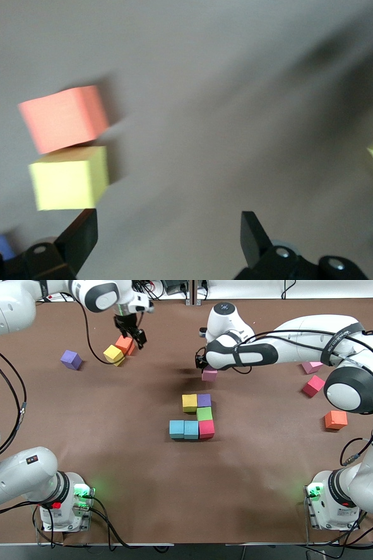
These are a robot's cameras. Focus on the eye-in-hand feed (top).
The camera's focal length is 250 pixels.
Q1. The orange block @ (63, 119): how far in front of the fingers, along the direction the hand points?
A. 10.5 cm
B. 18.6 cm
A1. A.

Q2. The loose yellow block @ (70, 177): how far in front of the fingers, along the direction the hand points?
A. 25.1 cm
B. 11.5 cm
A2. B.

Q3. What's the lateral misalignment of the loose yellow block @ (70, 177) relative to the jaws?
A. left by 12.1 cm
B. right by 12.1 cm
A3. A.

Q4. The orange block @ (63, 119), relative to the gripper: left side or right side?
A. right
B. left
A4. B.

